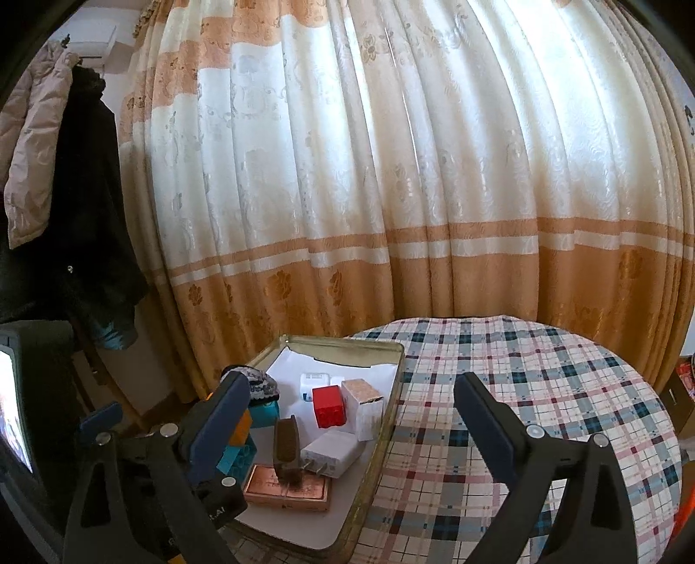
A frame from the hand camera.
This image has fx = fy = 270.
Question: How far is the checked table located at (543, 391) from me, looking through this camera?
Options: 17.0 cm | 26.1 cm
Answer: 26.1 cm

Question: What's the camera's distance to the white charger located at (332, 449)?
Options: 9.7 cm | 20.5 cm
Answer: 20.5 cm

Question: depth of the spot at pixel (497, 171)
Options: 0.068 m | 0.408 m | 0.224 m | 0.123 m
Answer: 0.408 m

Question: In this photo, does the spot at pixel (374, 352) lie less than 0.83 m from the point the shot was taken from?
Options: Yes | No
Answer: Yes

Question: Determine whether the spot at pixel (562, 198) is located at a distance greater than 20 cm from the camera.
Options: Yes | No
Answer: Yes

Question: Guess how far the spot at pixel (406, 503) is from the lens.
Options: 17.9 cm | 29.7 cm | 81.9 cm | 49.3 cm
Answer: 17.9 cm

